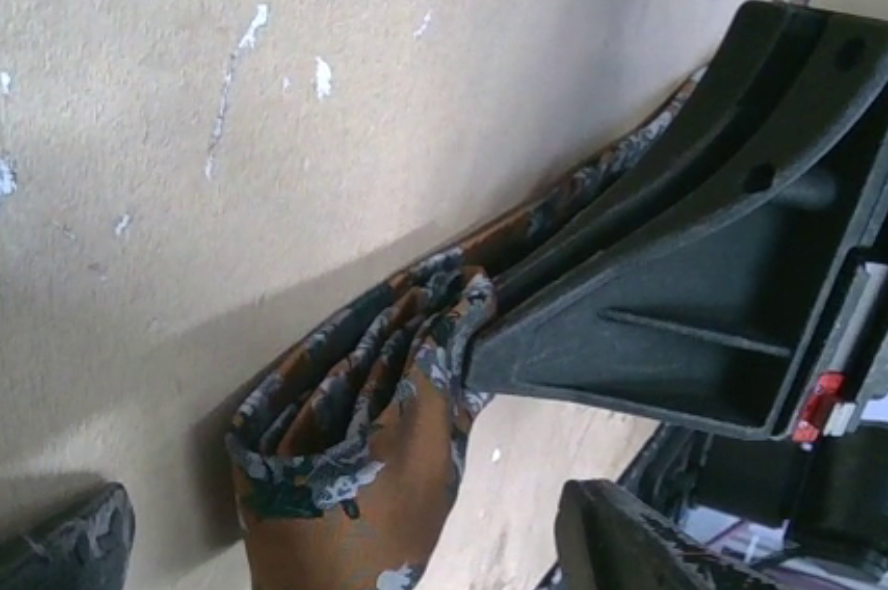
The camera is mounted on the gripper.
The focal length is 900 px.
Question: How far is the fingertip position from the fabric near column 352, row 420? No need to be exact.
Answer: Roughly 1 in.

